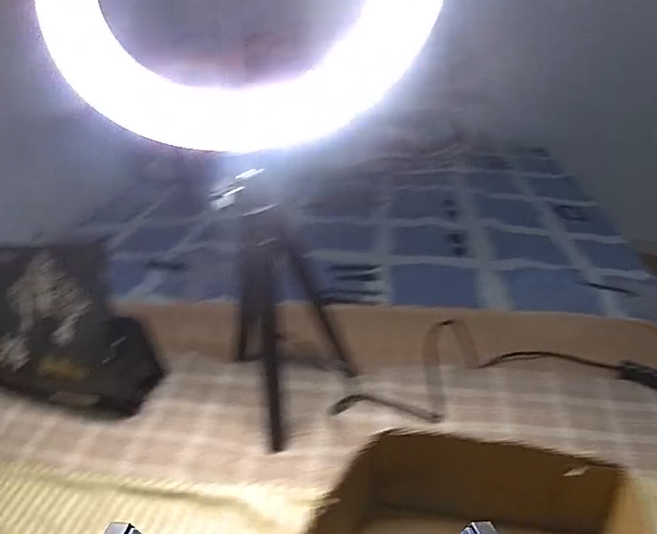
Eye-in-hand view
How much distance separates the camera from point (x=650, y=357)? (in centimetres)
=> 47.8 cm
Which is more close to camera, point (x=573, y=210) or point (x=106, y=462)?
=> point (x=106, y=462)
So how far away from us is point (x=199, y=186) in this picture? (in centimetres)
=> 110.9 cm
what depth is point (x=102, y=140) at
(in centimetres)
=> 109.0 cm
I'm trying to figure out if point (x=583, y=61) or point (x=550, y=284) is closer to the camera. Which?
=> point (x=550, y=284)
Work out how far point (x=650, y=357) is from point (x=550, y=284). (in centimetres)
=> 19.6 cm
